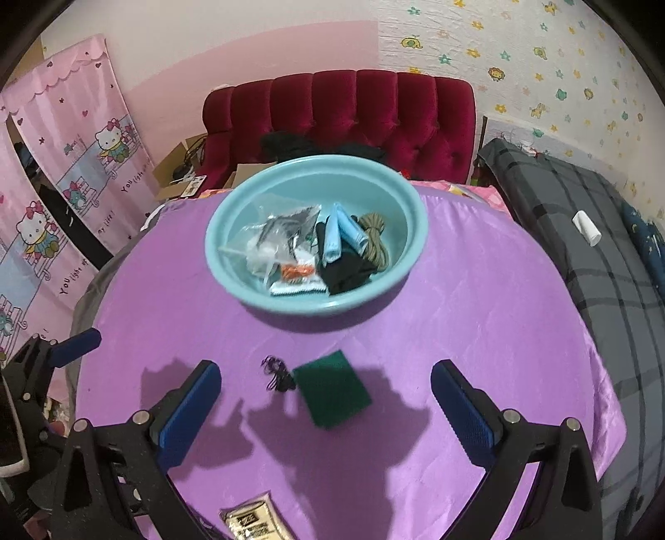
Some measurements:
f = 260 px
**Question:** please estimate depth for the red tufted sofa at 353,112
A) 0.188 meters B) 1.943 meters C) 0.892 meters D) 0.409 meters
**Answer:** C

**Question:** For this image, is the camera closer to the folded green cloth at 333,389 or not, when compared with the black garment at 345,270?
A) Yes B) No
**Answer:** A

**Question:** For my depth test, please say which of the spot at pixel 306,475 and the round table at 478,316 is the farther object.
A) the spot at pixel 306,475 B) the round table at 478,316
**Answer:** B

**Question:** Between the rolled blue cloth at 333,239 and the teal basin at 233,278, what's closest to the camera?
A) the teal basin B) the rolled blue cloth
**Answer:** A

**Question:** What's the straight distance from the red tufted sofa at 353,112 over to the round table at 478,316?
A) 0.988 meters B) 0.698 meters
**Answer:** A

**Question:** The spot at pixel 417,483 and the spot at pixel 157,387: which is further from the camera?
A) the spot at pixel 157,387 B) the spot at pixel 417,483
**Answer:** A

**Question:** what depth is the spot at pixel 449,190 at
A) 0.466 meters B) 0.264 meters
**Answer:** A

**Question:** Give the depth of the spot at pixel 297,385 relative to the camera.
A) 0.267 meters B) 0.425 meters C) 0.676 meters
**Answer:** A

